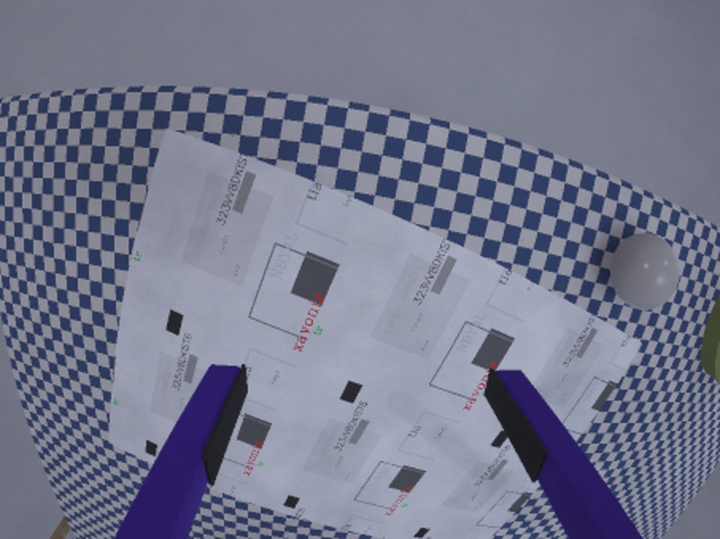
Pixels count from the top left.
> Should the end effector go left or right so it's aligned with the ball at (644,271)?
right
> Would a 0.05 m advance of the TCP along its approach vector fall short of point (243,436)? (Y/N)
Y
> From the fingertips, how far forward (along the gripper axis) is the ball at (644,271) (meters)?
0.042 m
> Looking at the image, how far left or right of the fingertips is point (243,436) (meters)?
0.067 m to the left
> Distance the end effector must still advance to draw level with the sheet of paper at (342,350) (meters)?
0.079 m
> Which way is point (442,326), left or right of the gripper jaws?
right
